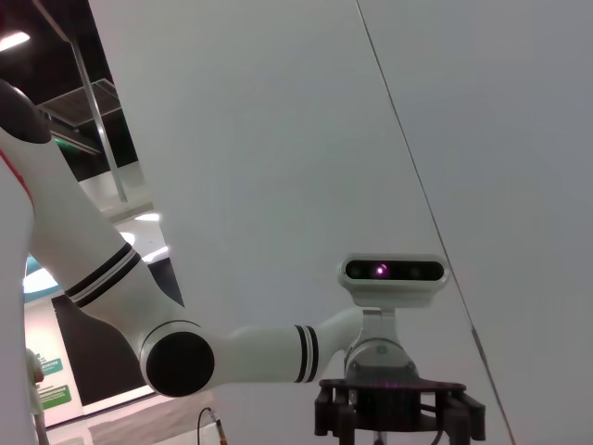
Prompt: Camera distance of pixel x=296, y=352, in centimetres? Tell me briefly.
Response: The range from the camera to pixel x=296, y=352 is 59.1 centimetres.

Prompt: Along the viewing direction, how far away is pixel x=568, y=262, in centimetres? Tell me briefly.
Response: Pixel x=568, y=262 has a depth from the camera of 76.1 centimetres.

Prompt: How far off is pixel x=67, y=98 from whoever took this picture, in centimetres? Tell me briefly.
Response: Seen from the camera, pixel x=67, y=98 lies at a depth of 415.8 centimetres.

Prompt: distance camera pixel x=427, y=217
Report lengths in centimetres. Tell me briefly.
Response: Relative to the camera, pixel x=427, y=217 sits at a depth of 78.9 centimetres.

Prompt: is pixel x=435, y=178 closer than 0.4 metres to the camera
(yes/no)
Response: No

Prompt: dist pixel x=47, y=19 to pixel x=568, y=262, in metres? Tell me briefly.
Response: From pixel x=47, y=19 to pixel x=568, y=262 it is 3.507 metres.

